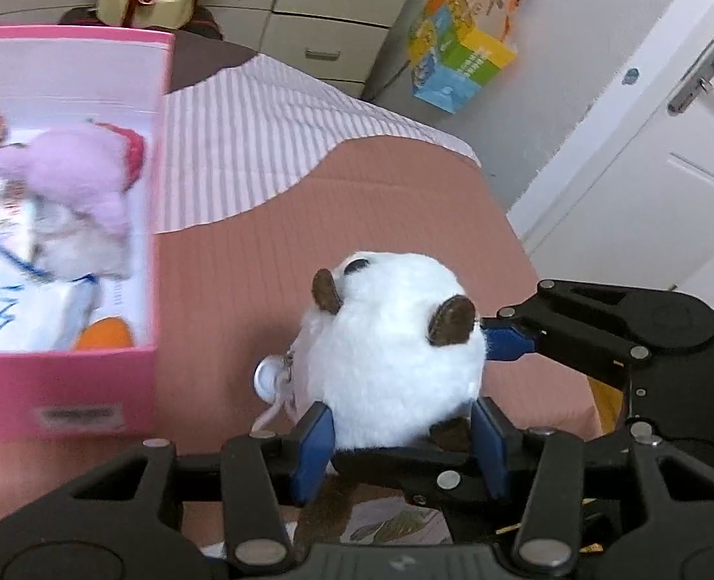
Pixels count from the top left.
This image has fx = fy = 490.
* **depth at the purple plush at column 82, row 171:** 0.260 m
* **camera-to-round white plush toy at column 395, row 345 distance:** 0.155 m
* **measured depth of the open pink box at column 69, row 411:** 0.210 m
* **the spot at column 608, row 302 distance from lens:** 0.201 m
